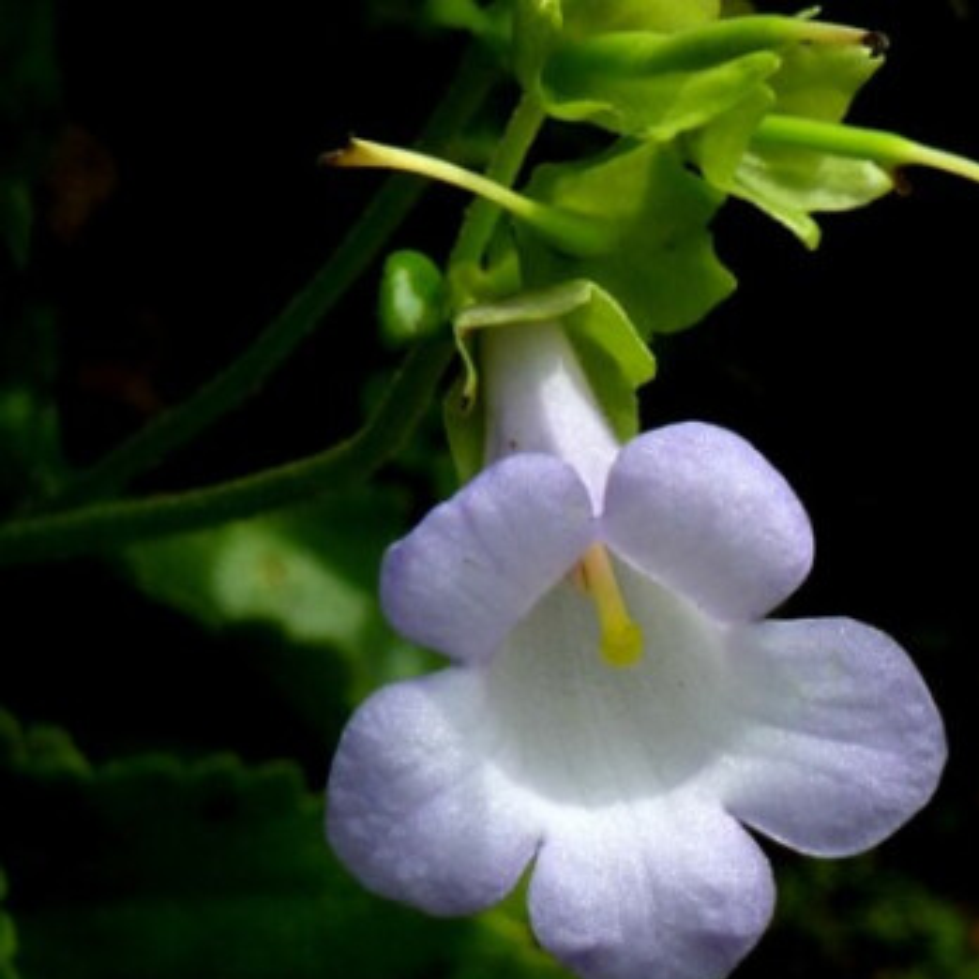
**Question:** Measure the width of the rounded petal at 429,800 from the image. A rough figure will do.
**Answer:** 11 millimetres

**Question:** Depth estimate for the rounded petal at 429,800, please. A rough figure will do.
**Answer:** 178 millimetres

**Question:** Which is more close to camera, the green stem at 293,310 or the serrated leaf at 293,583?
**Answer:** the green stem

